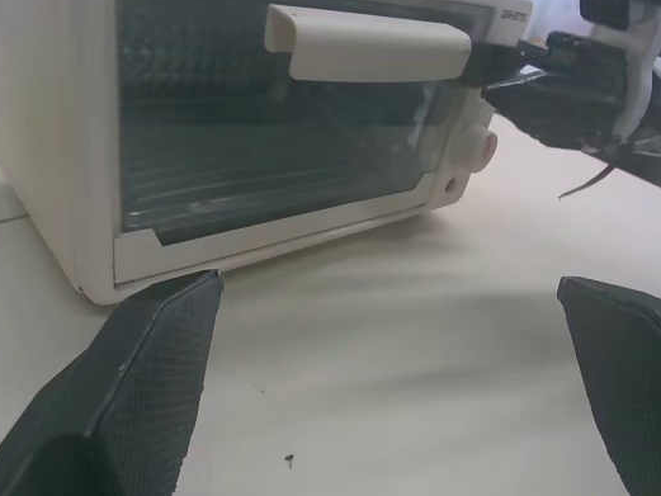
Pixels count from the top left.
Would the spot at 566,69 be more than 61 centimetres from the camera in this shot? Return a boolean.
False
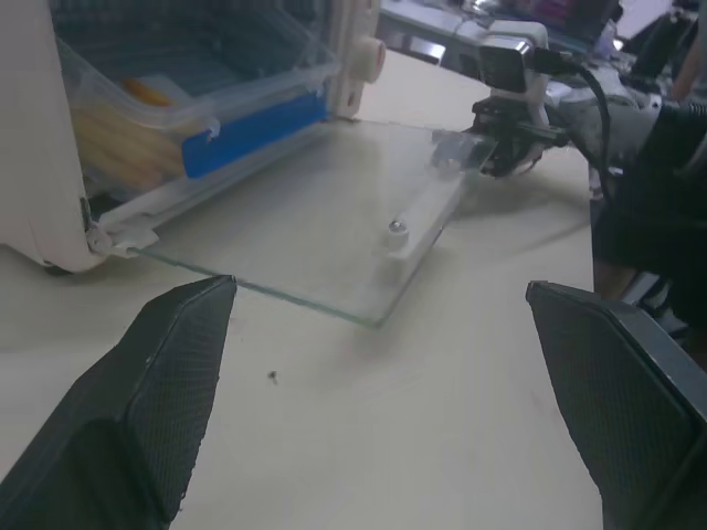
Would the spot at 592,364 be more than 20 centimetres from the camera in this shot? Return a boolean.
False
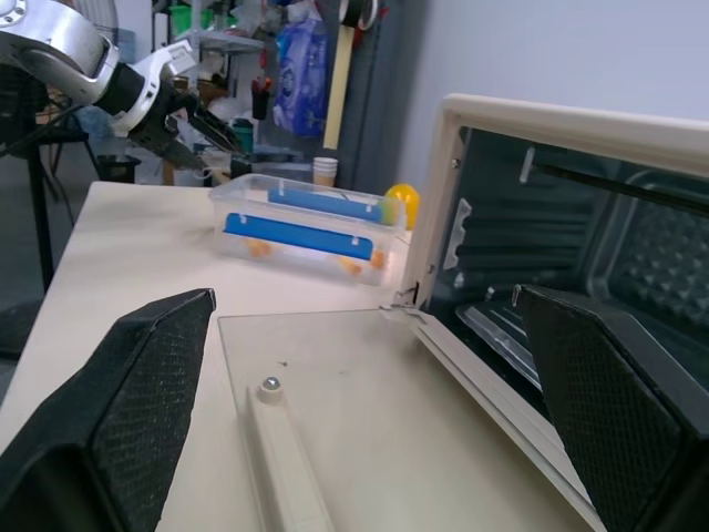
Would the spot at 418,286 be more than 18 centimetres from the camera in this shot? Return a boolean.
True
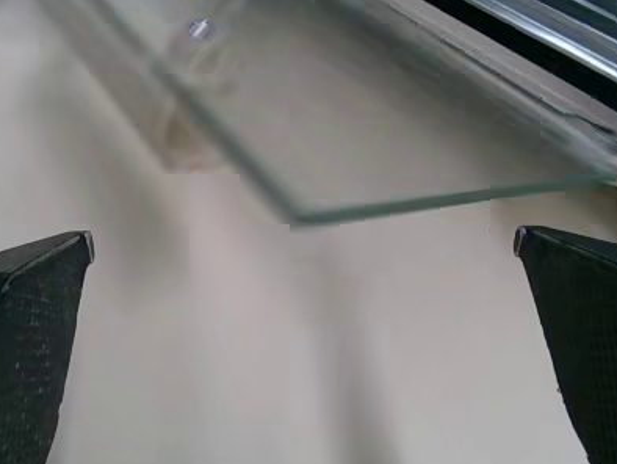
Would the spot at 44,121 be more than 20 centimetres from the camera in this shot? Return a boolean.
True
